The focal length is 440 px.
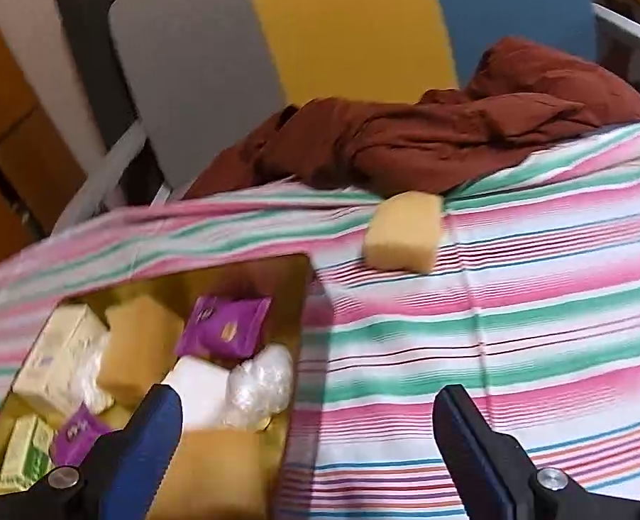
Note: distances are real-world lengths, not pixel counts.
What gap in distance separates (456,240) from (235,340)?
193 millimetres

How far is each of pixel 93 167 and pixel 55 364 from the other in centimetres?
134.0

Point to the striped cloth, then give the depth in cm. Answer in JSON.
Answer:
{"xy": [636, 316], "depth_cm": 24.1}

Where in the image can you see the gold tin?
(295,344)

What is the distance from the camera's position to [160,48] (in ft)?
2.957

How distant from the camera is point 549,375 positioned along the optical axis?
9.24 inches

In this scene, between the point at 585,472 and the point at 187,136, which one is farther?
the point at 187,136

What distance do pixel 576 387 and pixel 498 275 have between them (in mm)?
108

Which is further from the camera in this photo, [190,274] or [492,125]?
[492,125]

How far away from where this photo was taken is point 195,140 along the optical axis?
1.006 metres

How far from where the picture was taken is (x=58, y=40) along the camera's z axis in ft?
3.578

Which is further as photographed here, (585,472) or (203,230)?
(203,230)

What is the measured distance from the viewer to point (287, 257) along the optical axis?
31.0cm

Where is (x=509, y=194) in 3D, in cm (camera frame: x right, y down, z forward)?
(17.3, -6.1, 37.1)

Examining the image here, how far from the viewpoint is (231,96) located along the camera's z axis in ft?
3.071

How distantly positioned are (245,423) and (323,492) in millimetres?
63

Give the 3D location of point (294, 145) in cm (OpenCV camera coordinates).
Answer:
(-2.9, -12.8, 47.8)

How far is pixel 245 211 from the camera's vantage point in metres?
0.479

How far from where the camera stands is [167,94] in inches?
37.59
